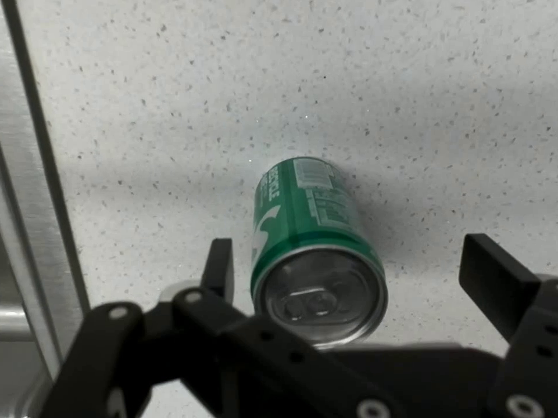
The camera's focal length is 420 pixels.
Give the depth of the spot at pixel (4, 153) relative to the camera. Answer in a sentence. -> The depth at the spot at pixel (4, 153) is 24.5 centimetres.
What's the additional depth of the spot at pixel (41, 384) compared with the green can near (313, 223)? Answer in a sentence. -> Subtracting the depth of the green can near (313, 223) from that of the spot at pixel (41, 384) gives 23.3 centimetres.
Tell me the distance between the green can near (313, 223) and the spot at pixel (4, 153). Answer in a sentence. -> A string stretched from the green can near (313, 223) to the spot at pixel (4, 153) would measure 19.3 centimetres.
